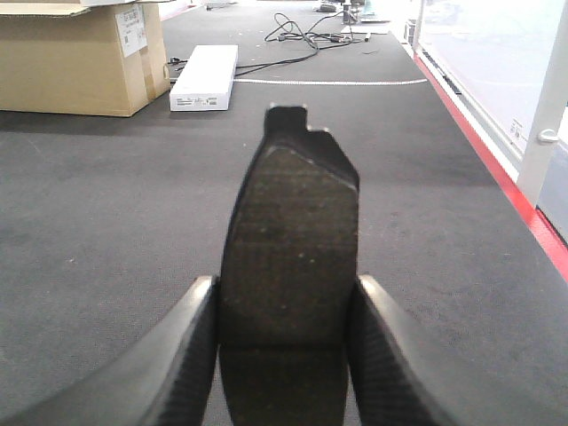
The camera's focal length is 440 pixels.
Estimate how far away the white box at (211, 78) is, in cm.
115.2
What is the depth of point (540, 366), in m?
0.415
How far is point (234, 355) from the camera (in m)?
0.128
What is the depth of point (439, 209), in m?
0.660
